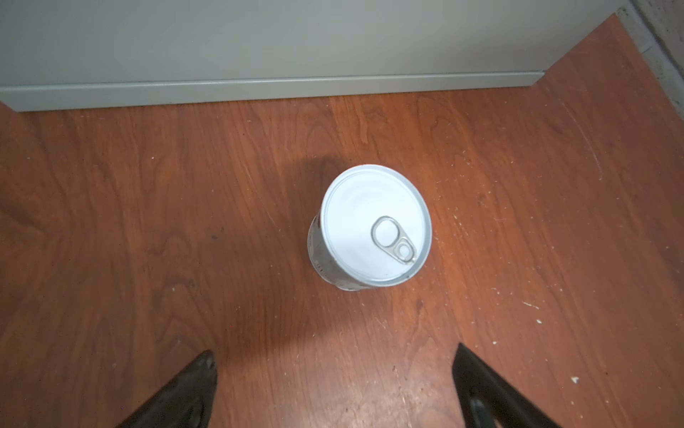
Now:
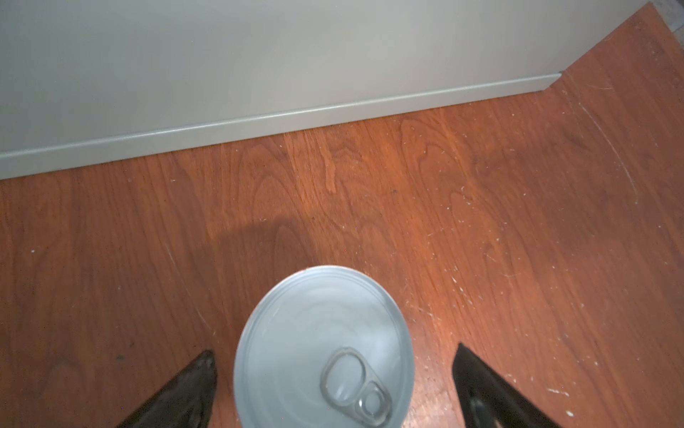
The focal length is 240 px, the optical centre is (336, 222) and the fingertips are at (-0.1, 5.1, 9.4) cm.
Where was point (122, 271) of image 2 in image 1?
[214, 179]
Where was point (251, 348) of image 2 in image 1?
[329, 210]
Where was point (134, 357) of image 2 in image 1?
[223, 238]
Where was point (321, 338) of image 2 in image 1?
[371, 209]
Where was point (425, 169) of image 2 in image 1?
[436, 134]
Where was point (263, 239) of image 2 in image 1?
[314, 170]
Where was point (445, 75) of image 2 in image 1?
[454, 61]
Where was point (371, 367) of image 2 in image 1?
[403, 230]
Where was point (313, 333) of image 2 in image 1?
[366, 205]
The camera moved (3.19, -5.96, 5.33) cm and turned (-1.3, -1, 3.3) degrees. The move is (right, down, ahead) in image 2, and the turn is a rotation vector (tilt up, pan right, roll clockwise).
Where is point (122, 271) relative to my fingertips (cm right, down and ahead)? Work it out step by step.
In image 1: (214, 179)
Lens distortion: small
Without the rotation = (214, 179) rotated by (1.3, 1, -3.3) degrees = (216, 181)
Shift in x = 216 - 122 = 94 px
Pixels from centre = 216 - 336 = -120 px
Depth = (focal length * move right - pixels from centre * move ahead) / shift = (240 * 3.19 - (-120) * 5.33) / 94 = (765.6 - (-639.6)) / 94 = 1405.2 / 94 = 14.9 cm
Right of the camera: about -13.3 cm
Down from the camera: about 2.8 cm
From the fingertips = (right, down, depth) - fingertips = (-13.3, 2.8, 14.9) - (-0.1, 5.1, 9.4) = (-13.2, -2.3, 5.5) cm
Is that point where the fingertips would close? no
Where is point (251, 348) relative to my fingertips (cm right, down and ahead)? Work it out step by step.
In image 1: (329, 210)
Lens distortion: small
Without the rotation = (329, 210) rotated by (1.3, 1, -3.3) degrees = (332, 205)
Shift in y = 205 - 348 = -143 px
Pixels from centre = 205 - 222 = -17 px
Depth = (focal length * move down - pixels from centre * move ahead) / shift = (240 * (-5.96) - (-17) * 5.33) / (-143) = (-1430.4 - (-90.61)) / (-143) = -1339.79 / (-143) = 9.4 cm
Right of the camera: about -3.3 cm
Down from the camera: about 4.6 cm
From the fingertips = (right, down, depth) - fingertips = (-3.3, 4.6, 9.4) - (-0.1, 5.1, 9.4) = (-3.2, -0.5, 0.0) cm
Is that point where the fingertips would close? maybe
